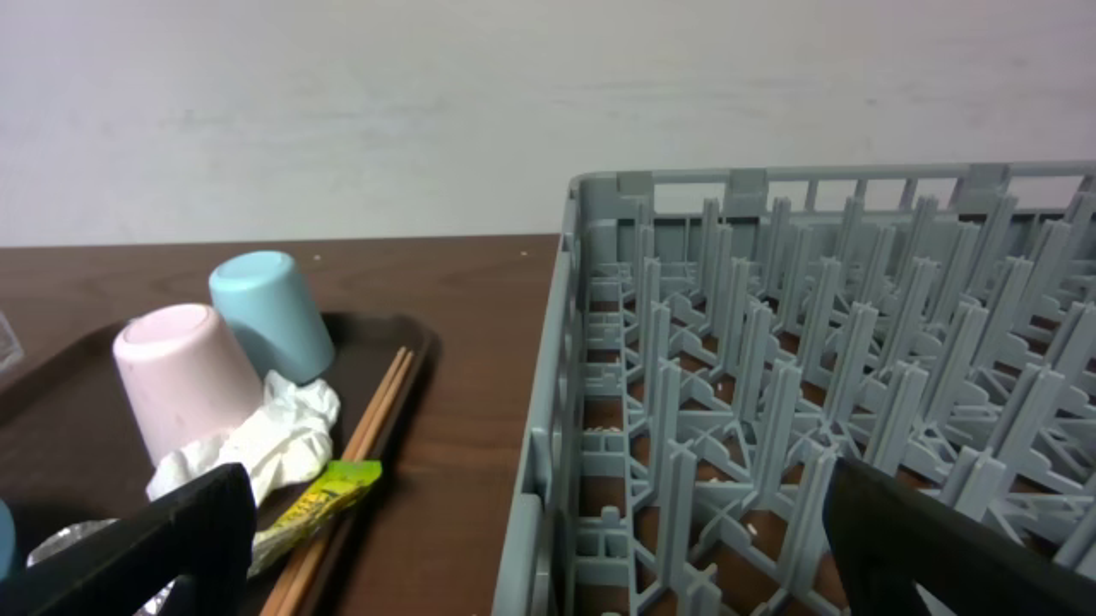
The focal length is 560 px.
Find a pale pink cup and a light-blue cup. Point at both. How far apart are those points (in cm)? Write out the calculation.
Pale pink cup: pixel (192, 384), depth ≈ 31.0 cm
Light-blue cup: pixel (264, 305), depth ≈ 37.0 cm
Offset across the image ≈ 4.6 cm
Depth offset = 37.0 − 31.0 = 6.0 cm
Distance = √(offset across the image² + depth offset²) = √(4.6² + 6.0²) = 7.6 cm
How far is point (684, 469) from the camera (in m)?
0.21
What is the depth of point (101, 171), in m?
0.62
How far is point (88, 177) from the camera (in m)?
0.62
